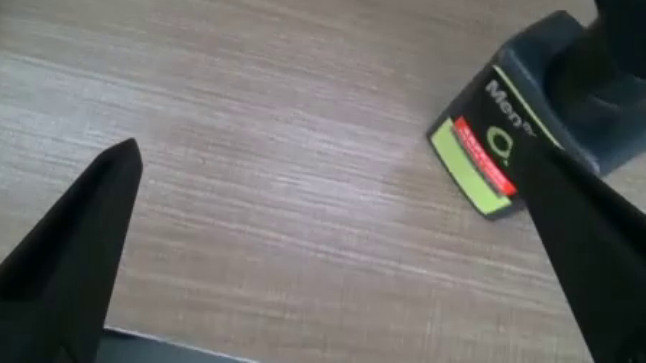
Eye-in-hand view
- the point at (432, 208) depth value: 27.2 centimeters.
- the point at (244, 289) to the point at (22, 181) dist: 13.9 centimeters.
- the point at (22, 181) observed depth: 25.2 centimeters.
- the point at (135, 13) observed depth: 28.5 centimeters.
- the point at (296, 112) depth from viewpoint: 27.8 centimeters.
- lens-to-point at (244, 289) distance: 25.0 centimeters.
